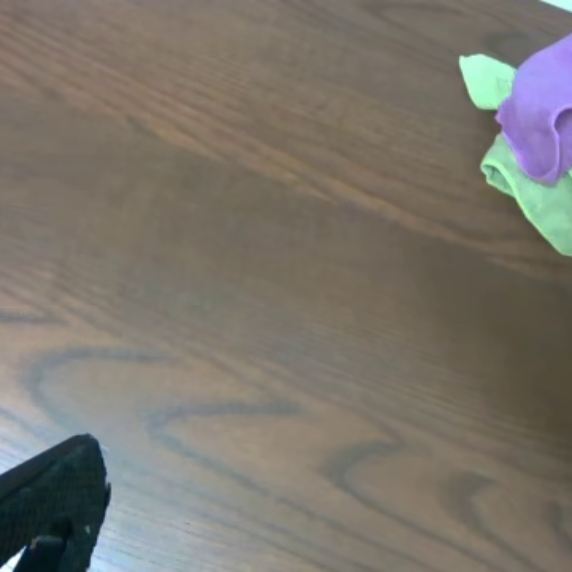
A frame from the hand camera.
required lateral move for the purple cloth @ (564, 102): right
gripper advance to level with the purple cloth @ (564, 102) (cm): 38.5
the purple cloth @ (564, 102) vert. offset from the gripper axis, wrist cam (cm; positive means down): -3.1
